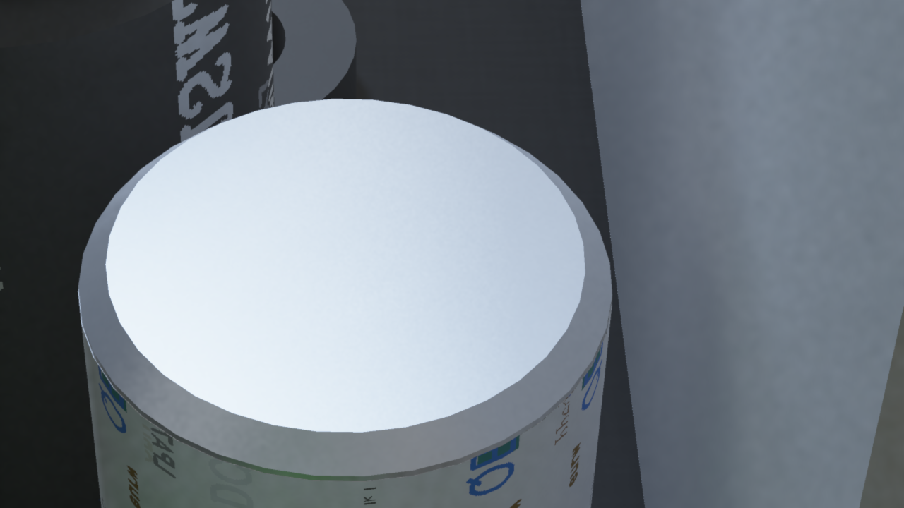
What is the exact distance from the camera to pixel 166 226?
34.3 cm

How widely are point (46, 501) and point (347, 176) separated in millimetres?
111

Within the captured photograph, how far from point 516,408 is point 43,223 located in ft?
0.322

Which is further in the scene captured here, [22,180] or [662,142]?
[662,142]

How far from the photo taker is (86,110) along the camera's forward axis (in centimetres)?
37.1

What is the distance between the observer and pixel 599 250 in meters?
0.346

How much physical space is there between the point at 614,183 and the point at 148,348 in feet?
0.617

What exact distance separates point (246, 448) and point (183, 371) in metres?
0.014

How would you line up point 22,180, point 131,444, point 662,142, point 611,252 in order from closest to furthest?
point 131,444 → point 22,180 → point 662,142 → point 611,252

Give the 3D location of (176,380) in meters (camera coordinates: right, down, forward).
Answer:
(-0.036, 0.017, 0.322)

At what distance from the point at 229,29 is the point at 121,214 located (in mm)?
51

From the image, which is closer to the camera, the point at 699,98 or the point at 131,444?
the point at 131,444

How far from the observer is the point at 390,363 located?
32.5cm

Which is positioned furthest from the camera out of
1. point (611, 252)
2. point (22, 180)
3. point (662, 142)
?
point (611, 252)

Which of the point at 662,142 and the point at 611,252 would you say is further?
the point at 611,252

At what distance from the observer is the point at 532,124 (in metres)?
0.528

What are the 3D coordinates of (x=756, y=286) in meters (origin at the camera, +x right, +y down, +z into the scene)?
(0.041, 0.004, 0.332)

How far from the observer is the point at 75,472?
0.426 meters

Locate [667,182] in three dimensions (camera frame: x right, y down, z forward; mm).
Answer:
(37, -12, 418)

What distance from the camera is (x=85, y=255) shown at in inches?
13.51

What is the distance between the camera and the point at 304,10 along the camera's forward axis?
20.61 inches

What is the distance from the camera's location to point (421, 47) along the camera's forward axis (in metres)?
0.546
